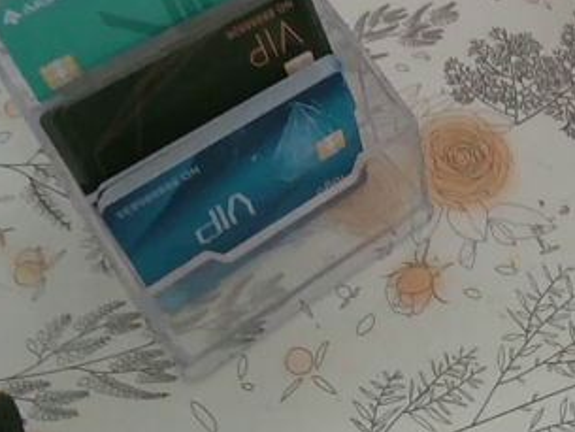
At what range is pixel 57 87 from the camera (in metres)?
0.243

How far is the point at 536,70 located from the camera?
11.79 inches

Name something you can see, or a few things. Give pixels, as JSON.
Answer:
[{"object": "clear tiered stand", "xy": [264, 304]}]

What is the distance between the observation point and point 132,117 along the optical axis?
0.235 m

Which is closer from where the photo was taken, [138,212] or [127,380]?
[138,212]

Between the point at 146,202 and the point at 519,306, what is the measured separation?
0.134m

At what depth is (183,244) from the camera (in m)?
0.243

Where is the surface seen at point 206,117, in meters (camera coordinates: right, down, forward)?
(-0.026, -0.032, 0.244)

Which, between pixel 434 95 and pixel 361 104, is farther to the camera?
pixel 434 95

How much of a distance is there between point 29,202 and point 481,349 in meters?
0.172

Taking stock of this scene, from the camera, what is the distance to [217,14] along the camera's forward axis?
9.40 inches

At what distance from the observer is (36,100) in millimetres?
241

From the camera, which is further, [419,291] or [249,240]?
[419,291]

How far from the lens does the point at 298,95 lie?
0.233 meters

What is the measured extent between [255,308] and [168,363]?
0.113 ft

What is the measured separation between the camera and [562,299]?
0.262 meters

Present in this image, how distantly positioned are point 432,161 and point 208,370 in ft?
0.371

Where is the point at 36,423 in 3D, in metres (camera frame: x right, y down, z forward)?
(-0.079, 0.066, 0.253)
